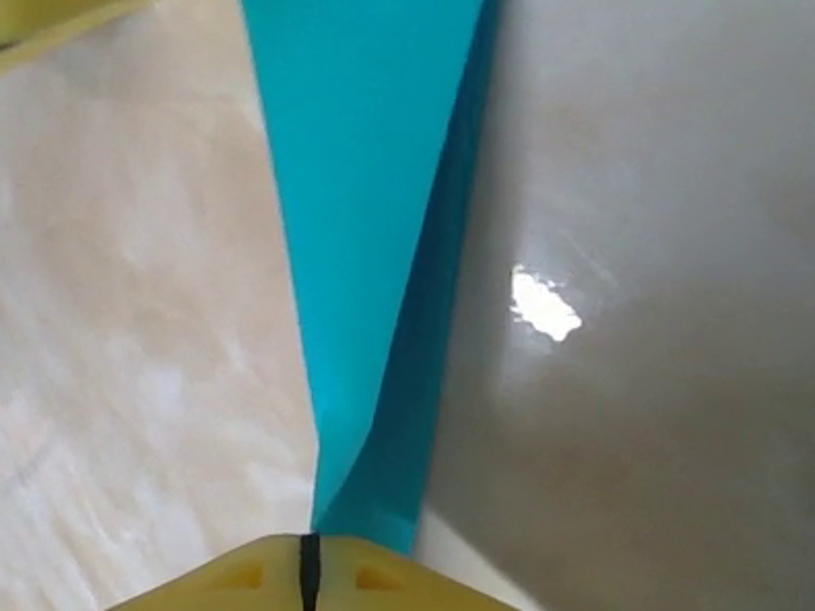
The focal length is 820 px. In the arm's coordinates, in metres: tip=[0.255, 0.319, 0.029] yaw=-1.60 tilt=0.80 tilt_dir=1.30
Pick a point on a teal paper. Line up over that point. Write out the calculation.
Teal paper: pixel (364, 1)
Spot straight below the gripper: (395, 526)
Gap right in the picture ≈ -0.005 m
Gap up in the picture ≈ 0.063 m
Picture right, in the arm's axes = (cos(yaw), sin(yaw)) = (cos(-1.60), sin(-1.60)) = (-0.029, -1.000)
Picture up, in the arm's axes = (-sin(yaw), cos(yaw)) = (1.000, -0.029)
Move = gap right × picture right + gap up × picture up = -0.005 × (-0.029, -1.000) + 0.063 × (1.000, -0.029) = (0.063, 0.003) m
Goal = tip + move = (0.255, 0.319) + (0.063, 0.003) = (0.318, 0.322) m
Distance to move = √(0.063² + 0.003²) = 0.063 m
Already lined up (within 0.02 m)? 0.063 ≥ 0.02, so no
